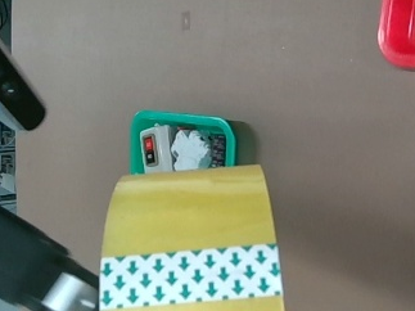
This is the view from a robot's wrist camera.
What depth does the camera see the spot at <378, 11> at (cm)? The spot at <378, 11> sits about 59.0 cm away.
I want to know how far the spot at <122, 220> is from the camera. Use cm. 15.2 cm.
For the log: distance between the spot at <247, 156> and the spot at <27, 174> (cm)? approx 80.8 cm
